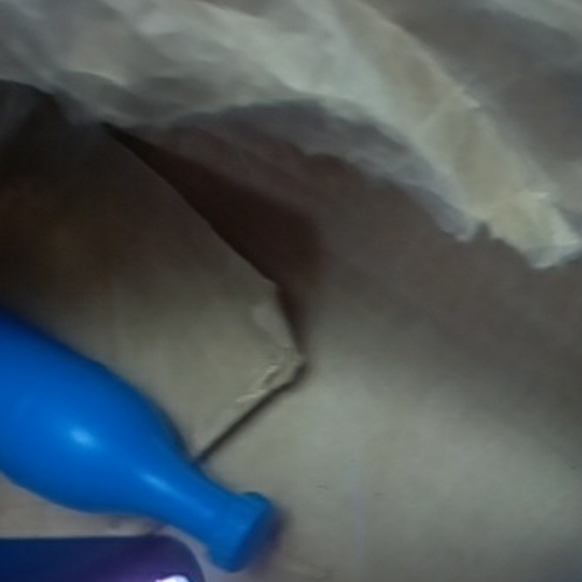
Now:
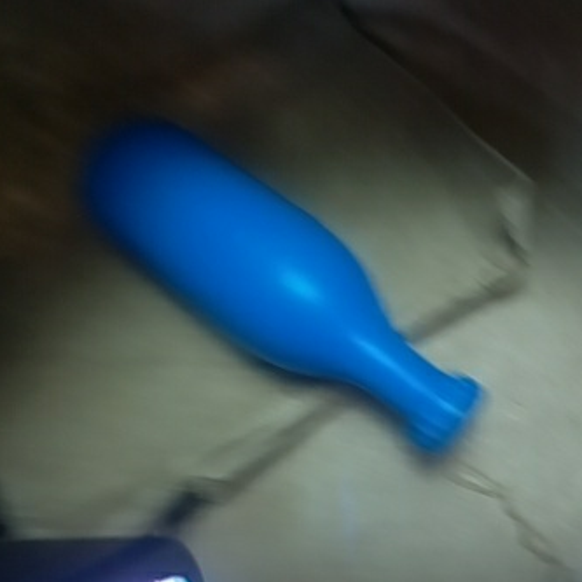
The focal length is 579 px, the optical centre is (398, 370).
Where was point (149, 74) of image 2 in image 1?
out of view
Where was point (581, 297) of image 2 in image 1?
[369, 373]
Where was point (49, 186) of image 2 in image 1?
out of view
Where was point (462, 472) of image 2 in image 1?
[286, 564]
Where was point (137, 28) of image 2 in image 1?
out of view
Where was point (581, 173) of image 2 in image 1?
[348, 249]
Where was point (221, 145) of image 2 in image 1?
[5, 278]
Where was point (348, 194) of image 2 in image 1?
[133, 309]
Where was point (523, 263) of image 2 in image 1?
[309, 348]
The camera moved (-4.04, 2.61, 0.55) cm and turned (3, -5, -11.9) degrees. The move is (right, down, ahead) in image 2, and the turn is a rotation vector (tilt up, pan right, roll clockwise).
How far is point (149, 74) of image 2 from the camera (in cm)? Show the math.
Same point in image 1: out of view, so can't triangulate
Depth by eye ≈ 15.2 cm
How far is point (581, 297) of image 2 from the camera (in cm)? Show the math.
Same point in image 1: (369, 373)
Lens distortion: small
Without the rotation = (369, 373) rotated by (-3, 5, 11.9) degrees = (416, 402)
Shift in x = 416 − 581 = -165 px
Pixels from centre = 416 − 398 = 18 px
Depth = (focal length × move right − pixels from centre × move ahead) / shift = (579 × (-4.04) − 18 × 0.55) / (-165) = (-2339.16 − 9.9) / (-165) = -2349.06 / (-165) = 14.2 cm
